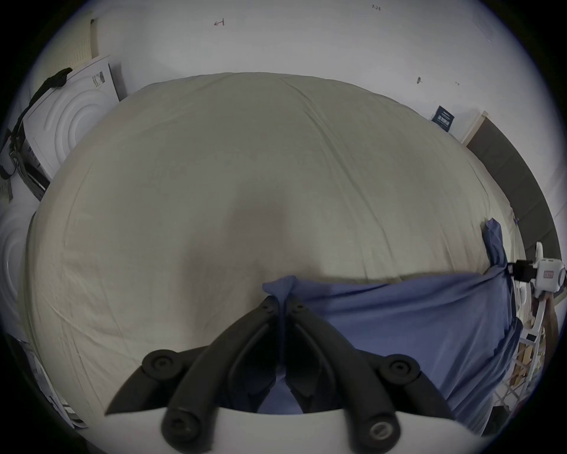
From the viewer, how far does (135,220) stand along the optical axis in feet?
0.435

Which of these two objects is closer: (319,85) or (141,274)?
(141,274)

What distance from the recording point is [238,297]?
115 mm

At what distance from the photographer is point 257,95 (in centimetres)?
29.4

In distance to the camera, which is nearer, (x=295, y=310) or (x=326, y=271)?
(x=295, y=310)

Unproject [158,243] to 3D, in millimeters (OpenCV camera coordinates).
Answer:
(-115, 14, 126)

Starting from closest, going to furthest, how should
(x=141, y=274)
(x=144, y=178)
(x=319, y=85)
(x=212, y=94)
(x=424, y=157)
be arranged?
(x=141, y=274) < (x=144, y=178) < (x=424, y=157) < (x=212, y=94) < (x=319, y=85)

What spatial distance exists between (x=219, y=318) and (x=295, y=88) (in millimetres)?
503

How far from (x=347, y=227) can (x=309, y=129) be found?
6.67 inches

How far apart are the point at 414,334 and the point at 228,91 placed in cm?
54.4

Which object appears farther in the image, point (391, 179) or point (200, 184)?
point (391, 179)

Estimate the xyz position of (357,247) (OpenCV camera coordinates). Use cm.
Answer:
(6.7, 1.8, 14.2)

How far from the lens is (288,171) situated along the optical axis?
0.581ft

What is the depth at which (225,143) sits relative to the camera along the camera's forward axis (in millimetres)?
194

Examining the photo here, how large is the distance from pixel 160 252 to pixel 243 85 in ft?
1.491

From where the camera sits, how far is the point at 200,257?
125 mm

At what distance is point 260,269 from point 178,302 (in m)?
0.073

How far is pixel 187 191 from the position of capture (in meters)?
0.153

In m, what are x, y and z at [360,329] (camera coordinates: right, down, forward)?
(0.061, 0.082, 0.110)

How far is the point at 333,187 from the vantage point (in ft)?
0.566

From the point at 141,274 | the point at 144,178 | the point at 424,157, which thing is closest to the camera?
the point at 141,274

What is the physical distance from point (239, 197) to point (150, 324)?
0.141m

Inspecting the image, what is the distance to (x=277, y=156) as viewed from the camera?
0.188m
